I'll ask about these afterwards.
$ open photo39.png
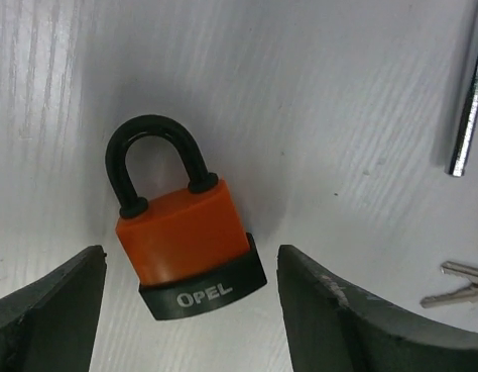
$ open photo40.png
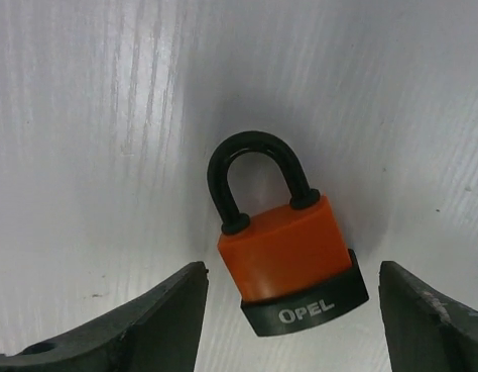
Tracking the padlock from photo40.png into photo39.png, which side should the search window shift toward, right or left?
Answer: left
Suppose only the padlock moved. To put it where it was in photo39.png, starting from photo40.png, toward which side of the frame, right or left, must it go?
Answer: left
